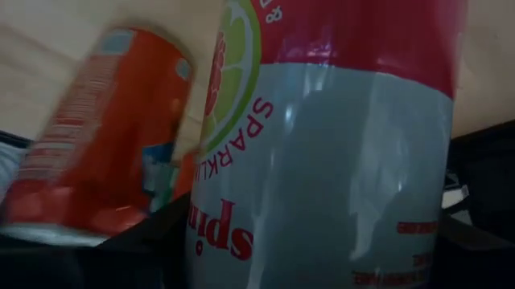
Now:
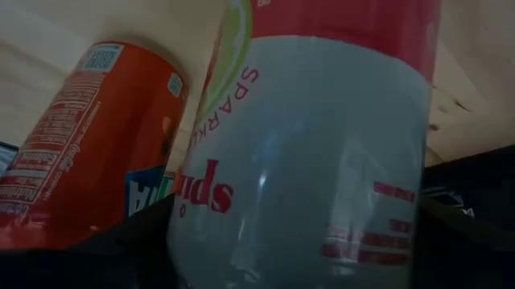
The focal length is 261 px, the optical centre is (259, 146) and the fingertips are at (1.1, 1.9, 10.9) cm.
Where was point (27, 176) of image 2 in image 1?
[54, 148]
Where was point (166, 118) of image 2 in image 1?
[175, 100]
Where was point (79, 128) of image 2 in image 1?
[100, 105]
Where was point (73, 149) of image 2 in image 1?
[95, 124]
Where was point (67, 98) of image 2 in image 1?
[86, 79]
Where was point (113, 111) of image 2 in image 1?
[129, 91]
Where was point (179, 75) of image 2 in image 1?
[185, 58]
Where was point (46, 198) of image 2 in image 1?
[72, 167]
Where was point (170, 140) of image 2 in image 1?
[180, 118]
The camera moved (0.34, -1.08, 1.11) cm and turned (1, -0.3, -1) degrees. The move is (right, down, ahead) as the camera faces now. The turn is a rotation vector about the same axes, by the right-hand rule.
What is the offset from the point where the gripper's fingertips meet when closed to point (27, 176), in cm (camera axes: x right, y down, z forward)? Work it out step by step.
Match in image 1: (54, 148)
Lens distortion: small
With the camera's turn undone = (54, 148) rotated by (-1, 0.3, 1) degrees = (56, 149)
Parallax in x = 56 - 27 = 29 px
Pixels from centre = 56 - 259 = -203 px
Depth = (focal length * move right - pixels from centre * move ahead) / parallax = (261 * 0.34 - (-203) * 1.11) / 29 = (88.74 - (-225.33)) / 29 = 314.07 / 29 = 10.8 cm
Right of the camera = (x - centre x) * depth / focal length = (27 - 259) * 10.8 / 261 = -9.6 cm
Down from the camera = (y - centre y) * depth / focal length = (176 - 146) * 10.8 / 261 = 1.2 cm
Offset = (right, down, depth) - fingertips = (-9.6, 1.2, 10.8) - (1.1, 1.9, 10.9) = (-10.7, -0.7, -0.1) cm
Between the fingers? no
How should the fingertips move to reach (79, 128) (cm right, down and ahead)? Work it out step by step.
Match in image 1: (100, 105)
Lens distortion: small
With the camera's turn undone = (100, 105) rotated by (-1, 0.3, 1) degrees = (103, 107)
Parallax in x = 103 - 79 = 24 px
Pixels from centre = 103 - 259 = -156 px
Depth = (focal length * move right - pixels from centre * move ahead) / parallax = (261 * 0.34 - (-156) * 1.11) / 24 = (88.74 - (-173.16)) / 24 = 261.9 / 24 = 10.9 cm
Right of the camera = (x - centre x) * depth / focal length = (79 - 259) * 10.9 / 261 = -7.5 cm
Down from the camera = (y - centre y) * depth / focal length = (128 - 146) * 10.9 / 261 = -0.8 cm
Offset = (right, down, depth) - fingertips = (-7.5, -0.8, 10.9) - (1.1, 1.9, 10.9) = (-8.6, -2.7, 0.0) cm
Between the fingers? no
